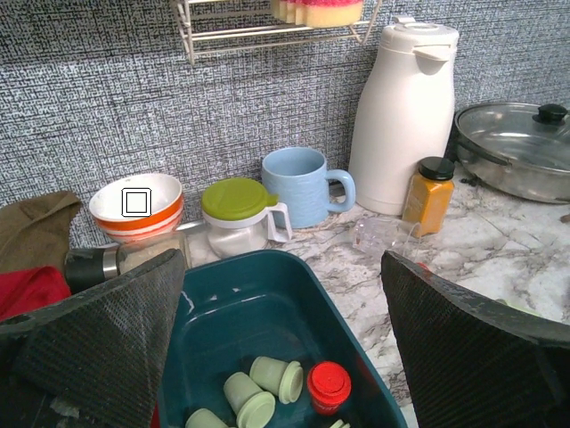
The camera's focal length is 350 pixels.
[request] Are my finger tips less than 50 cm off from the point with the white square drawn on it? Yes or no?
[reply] Yes.
